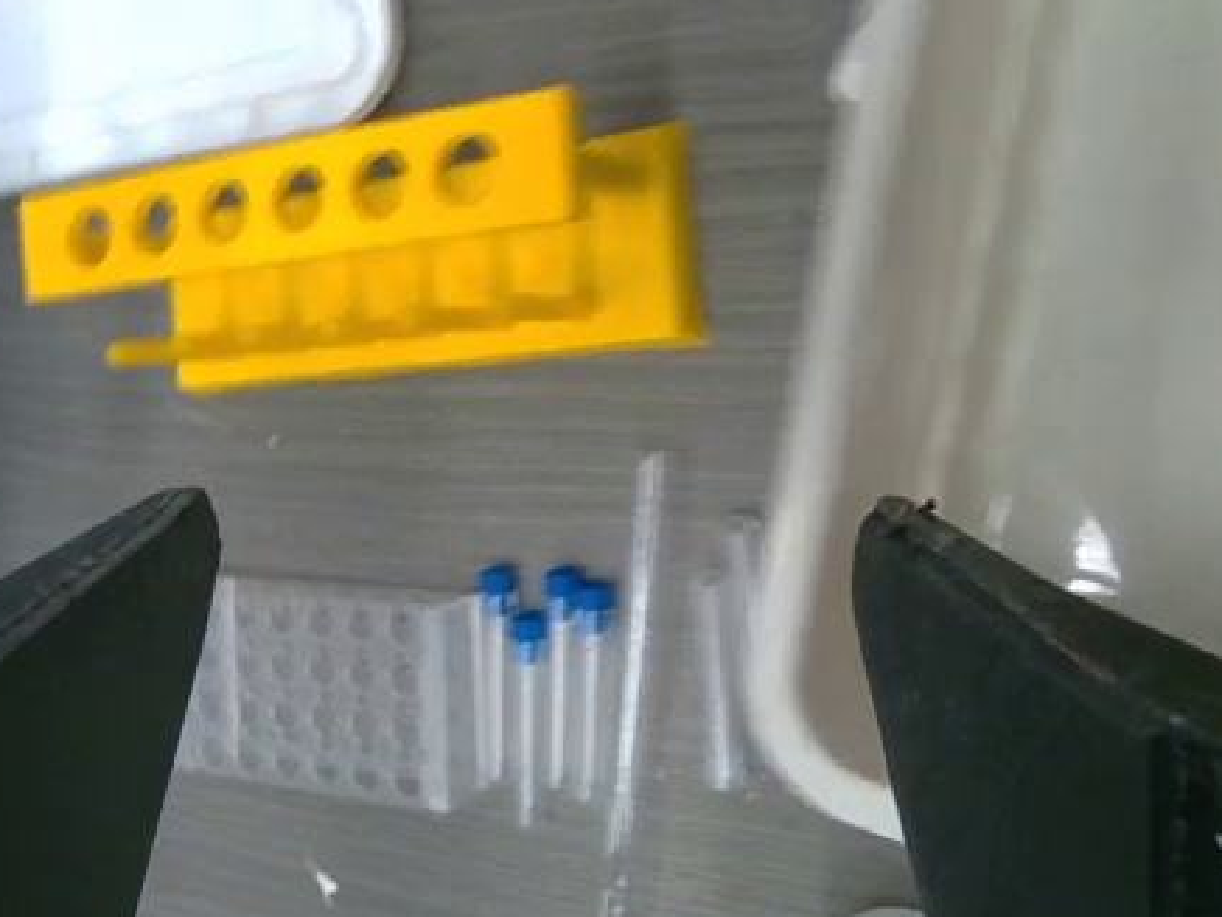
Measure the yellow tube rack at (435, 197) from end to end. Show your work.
Actual size: about 24.5 cm
Edges: (27, 275), (691, 209)
Size in the image = sqrt((691 - 27)^2 + (275 - 209)^2) = 667 px
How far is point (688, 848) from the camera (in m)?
0.437
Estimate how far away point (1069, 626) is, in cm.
9.9
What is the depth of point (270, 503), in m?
0.517
